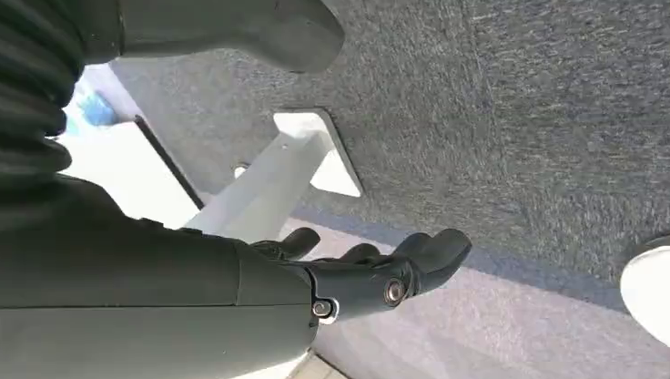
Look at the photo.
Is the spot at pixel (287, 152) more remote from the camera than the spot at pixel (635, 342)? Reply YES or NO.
YES.

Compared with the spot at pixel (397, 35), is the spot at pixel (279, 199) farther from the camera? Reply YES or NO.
YES.

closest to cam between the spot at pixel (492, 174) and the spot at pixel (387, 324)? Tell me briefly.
Closer: the spot at pixel (492, 174)

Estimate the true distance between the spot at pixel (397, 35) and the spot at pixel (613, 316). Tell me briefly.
Best guess: 754 millimetres.

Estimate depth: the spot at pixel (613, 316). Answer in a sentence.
Its depth is about 813 millimetres.

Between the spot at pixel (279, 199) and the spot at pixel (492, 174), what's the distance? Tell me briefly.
About 545 millimetres apart.

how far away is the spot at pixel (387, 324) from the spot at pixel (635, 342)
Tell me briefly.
Roughly 1045 millimetres in a straight line.

